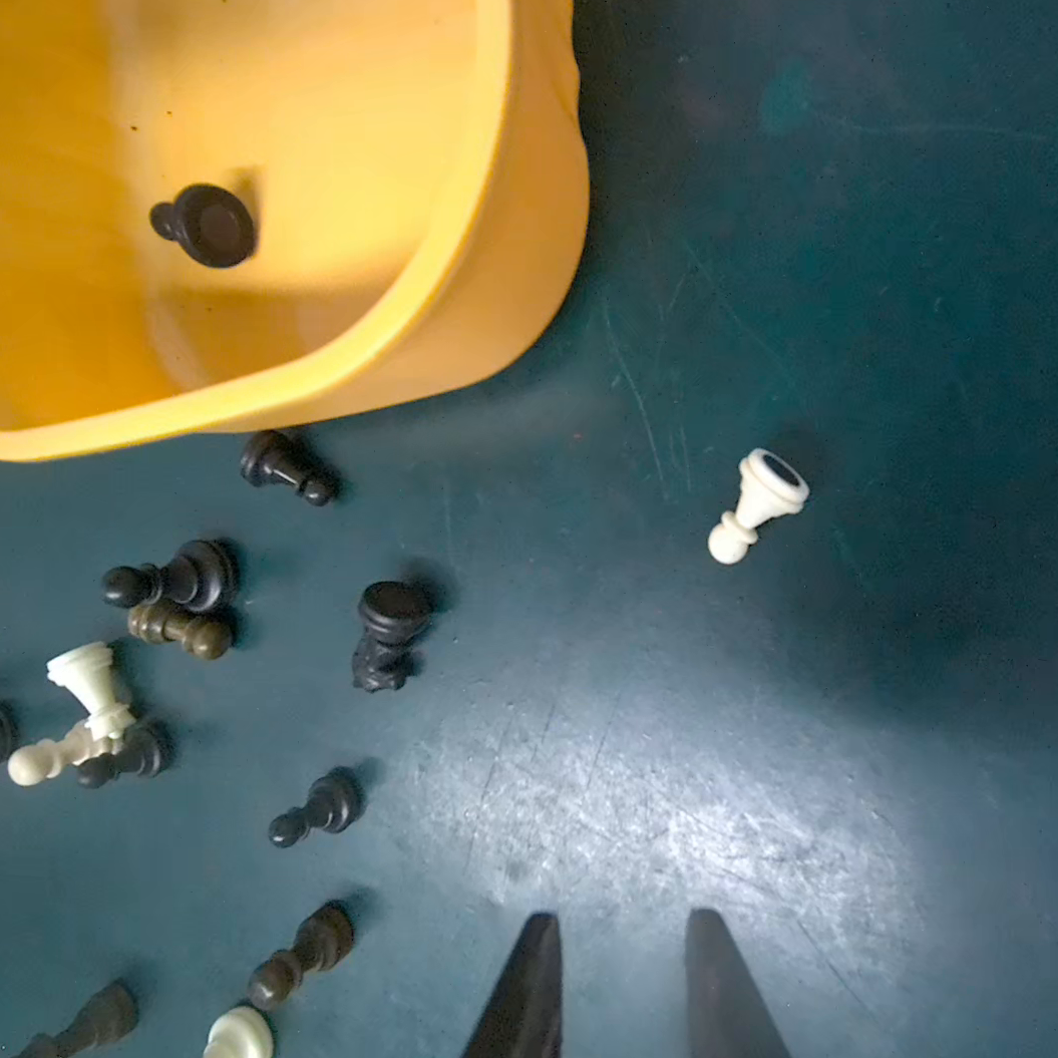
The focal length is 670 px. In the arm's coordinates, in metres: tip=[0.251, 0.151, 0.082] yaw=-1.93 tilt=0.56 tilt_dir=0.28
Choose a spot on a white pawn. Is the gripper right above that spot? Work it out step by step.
White pawn: pixel (773, 486)
Going straight down, the gripper lands at: (708, 791)
Error right in the image ≈ 0.016 m
Error up in the image ≈ 0.067 m
Image right, in the arm's axes = (cos(yaw), sin(yaw)) = (cos(-1.93), sin(-1.93)) = (-0.352, -0.936)
Image up, in the arm's axes = (-sin(yaw), cos(yaw)) = (0.936, -0.352)
Move = error right × image right + error up × image up = 0.016 × (-0.352, -0.936) + 0.067 × (0.936, -0.352) = (0.057, -0.039) m
New position = tip + move = (0.251, 0.151) + (0.057, -0.039) = (0.308, 0.112) m
Length of the move = √(0.057² + (-0.039)²) = 0.069 m
Lined up (within 0.02 m)? 0.069 ≥ 0.02, so no
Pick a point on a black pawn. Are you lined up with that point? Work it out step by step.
Black pawn: pixel (199, 578)
Going straight down, the gripper lands at: (708, 791)
Error right in the image ≈ -0.151 m
Error up in the image ≈ 0.046 m
Image right, in the arm's axes = (cos(yaw), sin(yaw)) = (cos(-1.93), sin(-1.93)) = (-0.352, -0.936)
Image up, in the arm's axes = (-sin(yaw), cos(yaw)) = (0.936, -0.352)
Move = error right × image right + error up × image up = -0.151 × (-0.352, -0.936) + 0.046 × (0.936, -0.352) = (0.096, 0.125) m
New position = tip + move = (0.251, 0.151) + (0.096, 0.125) = (0.347, 0.276) m
Length of the move = √(0.096² + 0.125²) = 0.158 m
Lined up (within 0.02 m)? 0.158 ≥ 0.02, so no
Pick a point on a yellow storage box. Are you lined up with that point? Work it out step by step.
Yellow storage box: pixel (31, 110)
Going straight down, the gripper lands at: (708, 791)
Error right in the image ≈ -0.172 m
Error up in the image ≈ 0.161 m
Image right, in the arm's axes = (cos(yaw), sin(yaw)) = (cos(-1.93), sin(-1.93)) = (-0.352, -0.936)
Image up, in the arm's axes = (-sin(yaw), cos(yaw)) = (0.936, -0.352)
Move = error right × image right + error up × image up = -0.172 × (-0.352, -0.936) + 0.161 × (0.936, -0.352) = (0.211, 0.104) m
New position = tip + move = (0.251, 0.151) + (0.211, 0.104) = (0.462, 0.255) m
Length of the move = √(0.211² + 0.104²) = 0.235 m
Lined up (within 0.02 m)? 0.235 ≥ 0.02, so no
